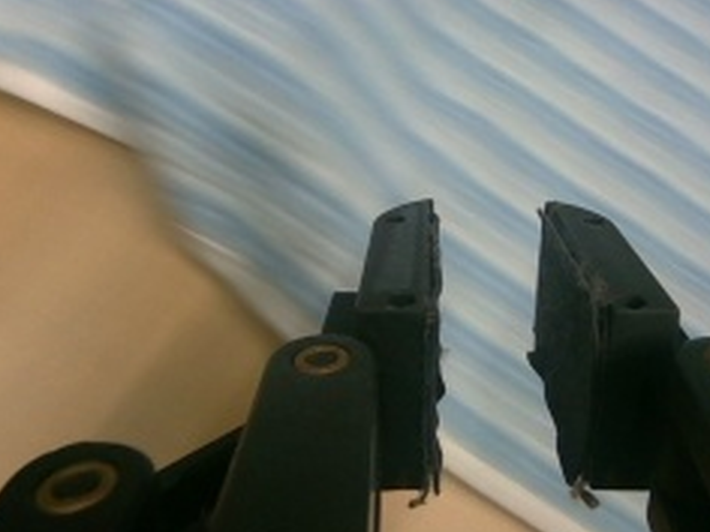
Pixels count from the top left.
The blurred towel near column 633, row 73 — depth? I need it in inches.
8.1
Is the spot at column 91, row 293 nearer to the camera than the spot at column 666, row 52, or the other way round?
spot at column 91, row 293
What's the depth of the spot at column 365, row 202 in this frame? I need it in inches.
7.4
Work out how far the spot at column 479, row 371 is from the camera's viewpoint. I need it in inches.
7.0
